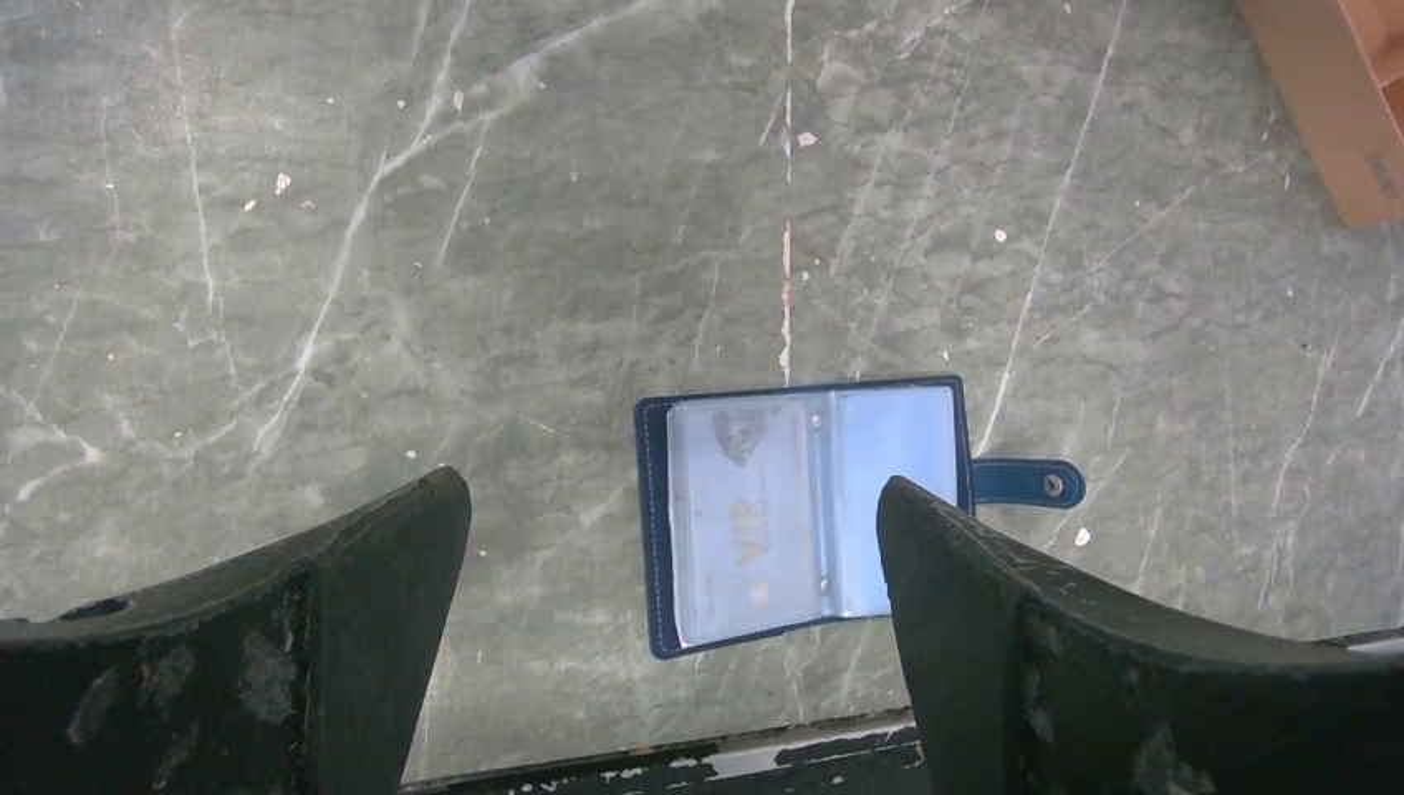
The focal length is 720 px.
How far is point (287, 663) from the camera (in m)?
0.084
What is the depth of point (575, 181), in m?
0.277
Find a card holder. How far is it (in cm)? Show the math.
Pixel: (767, 462)
Endpoints: (852, 383), (871, 615)
Size in the image = √((871 − 852)² + (615 − 383)²) = 233 px
Actual size ≈ 10.0 cm
Depth = focal length × actual size ÷ size in the image = 720 × 10.0 ÷ 233 = 30.9 cm
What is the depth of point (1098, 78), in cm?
37.4
